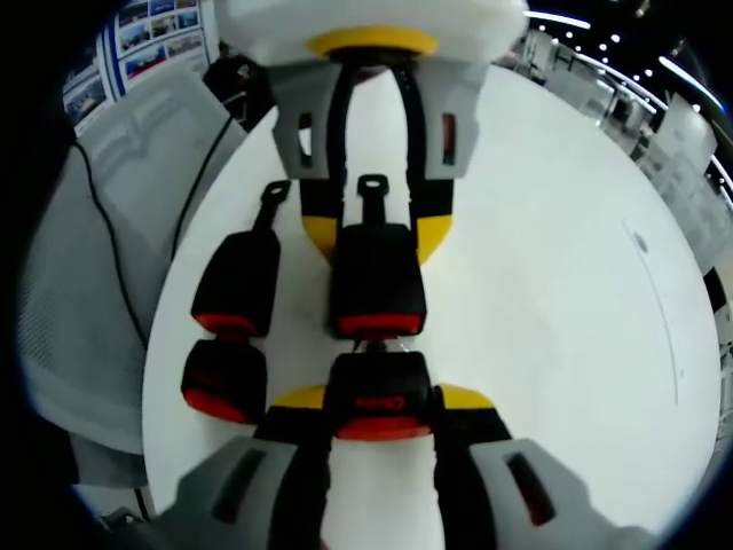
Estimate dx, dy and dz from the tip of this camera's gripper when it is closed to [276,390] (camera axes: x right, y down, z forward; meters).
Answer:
(-0.064, 0.007, 0.005)

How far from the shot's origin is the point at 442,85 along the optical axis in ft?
0.25

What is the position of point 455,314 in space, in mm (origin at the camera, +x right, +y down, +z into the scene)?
(55, 24, 155)

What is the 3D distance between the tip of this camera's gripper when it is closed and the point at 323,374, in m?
0.04

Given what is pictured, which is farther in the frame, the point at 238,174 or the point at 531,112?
the point at 531,112

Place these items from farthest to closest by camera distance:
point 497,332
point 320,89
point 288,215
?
point 288,215 → point 497,332 → point 320,89

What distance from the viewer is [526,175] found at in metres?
0.24

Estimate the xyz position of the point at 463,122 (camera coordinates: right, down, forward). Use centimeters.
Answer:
(4.0, -7.1, 8.7)

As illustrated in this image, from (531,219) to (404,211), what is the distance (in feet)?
0.43

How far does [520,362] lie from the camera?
13.6cm

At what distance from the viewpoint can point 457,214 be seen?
0.653 ft

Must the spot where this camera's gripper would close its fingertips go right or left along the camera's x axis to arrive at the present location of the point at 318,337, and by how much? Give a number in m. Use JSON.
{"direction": "left", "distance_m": 0.039}

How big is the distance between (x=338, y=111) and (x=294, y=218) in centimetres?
11.8

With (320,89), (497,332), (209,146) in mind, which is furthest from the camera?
(209,146)

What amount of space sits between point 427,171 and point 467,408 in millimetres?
108

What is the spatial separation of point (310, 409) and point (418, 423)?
0.05m

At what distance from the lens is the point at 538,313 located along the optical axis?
153 millimetres

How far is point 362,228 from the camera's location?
159 mm

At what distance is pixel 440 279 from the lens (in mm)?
168

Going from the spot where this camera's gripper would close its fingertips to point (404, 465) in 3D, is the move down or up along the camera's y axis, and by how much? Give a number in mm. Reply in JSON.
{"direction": "down", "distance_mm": 46}

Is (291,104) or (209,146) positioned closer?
(291,104)

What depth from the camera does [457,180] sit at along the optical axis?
22.4 cm

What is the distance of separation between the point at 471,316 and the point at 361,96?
42.7 cm

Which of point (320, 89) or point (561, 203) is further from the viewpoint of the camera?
point (561, 203)

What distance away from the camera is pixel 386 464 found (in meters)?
0.11

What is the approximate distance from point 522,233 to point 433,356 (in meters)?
0.14

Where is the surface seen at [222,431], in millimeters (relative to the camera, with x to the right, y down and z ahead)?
(-100, 101, 113)
